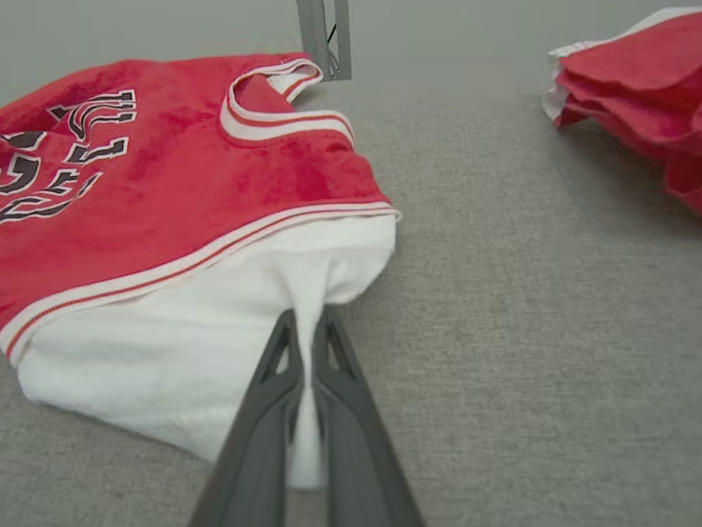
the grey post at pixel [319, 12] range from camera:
57.2 cm.
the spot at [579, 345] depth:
14.1 cm.
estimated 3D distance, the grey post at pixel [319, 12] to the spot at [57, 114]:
41.8 cm.
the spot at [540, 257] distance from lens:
17.0 cm.
